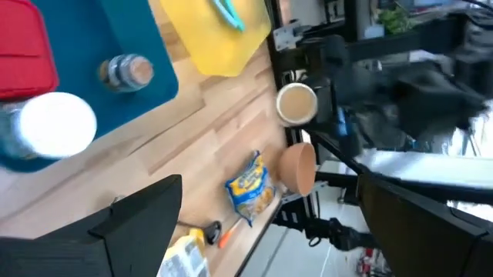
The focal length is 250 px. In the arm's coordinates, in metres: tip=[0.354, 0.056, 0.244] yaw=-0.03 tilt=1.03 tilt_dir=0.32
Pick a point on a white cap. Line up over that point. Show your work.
White cap: pixel (56, 126)
Spot straight below the gripper: (44, 153)
Gap right in the image ≈ -0.027 m (as if seen from straight overhead; perspective puts the point's pixel right of the landing spot)
Gap up in the image ≈ 0.026 m
Image right, in the arm's axes = (cos(yaw), sin(yaw)) = (cos(-0.03), sin(-0.03)) = (1.000, -0.030)
Image up, in the arm's axes = (-sin(yaw), cos(yaw)) = (0.030, 1.000)
Move = gap right × image right + gap up × image up = -0.027 × (1.000, -0.030) + 0.026 × (0.030, 1.000) = (-0.026, 0.027) m
New position = tip + move = (0.354, 0.056) + (-0.026, 0.027) = (0.328, 0.083) m
Distance to move = √((-0.026)² + 0.027²) = 0.037 m
Lined up before the move (within 0.02 m)? 0.037 ≥ 0.02, so no
